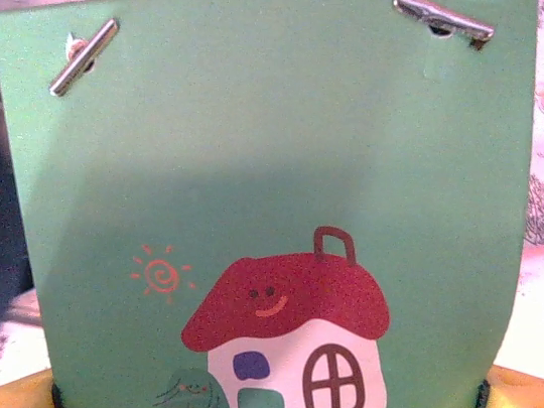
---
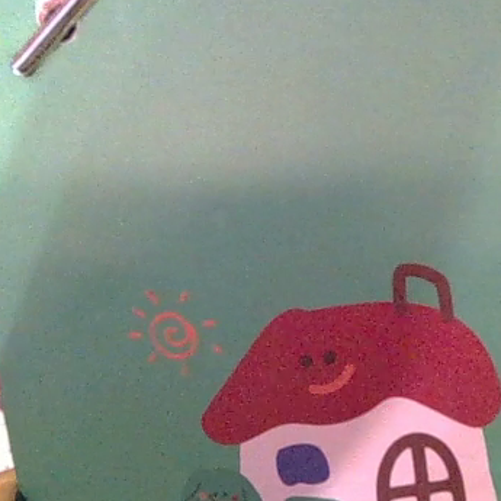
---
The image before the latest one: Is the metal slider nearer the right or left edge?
left
